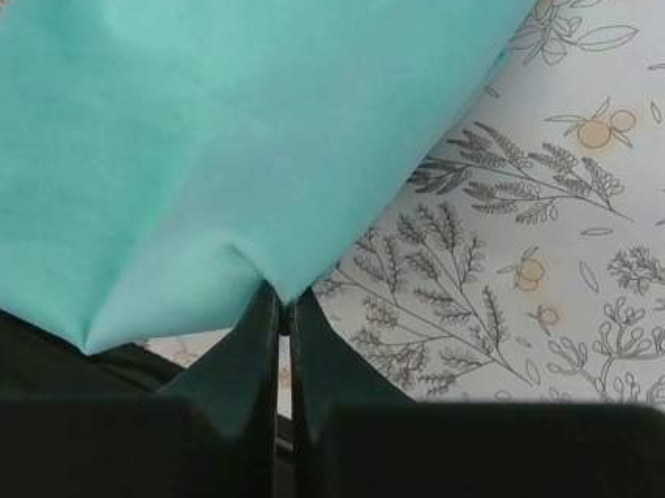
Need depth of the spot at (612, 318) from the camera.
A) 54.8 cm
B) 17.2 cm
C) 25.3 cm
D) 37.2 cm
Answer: C
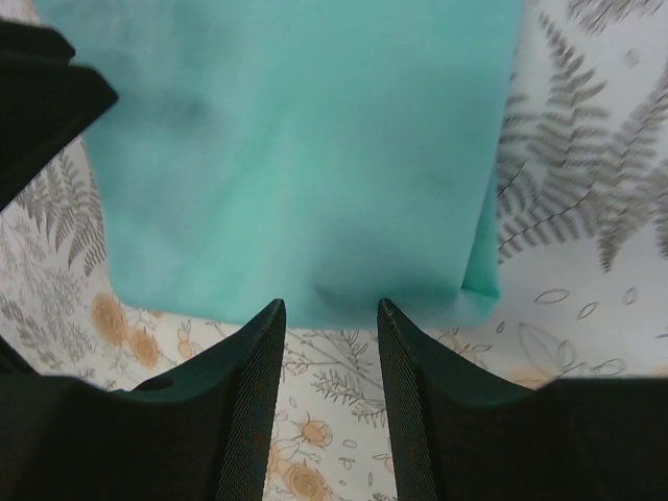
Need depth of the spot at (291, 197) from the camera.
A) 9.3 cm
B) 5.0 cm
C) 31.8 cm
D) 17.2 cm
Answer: D
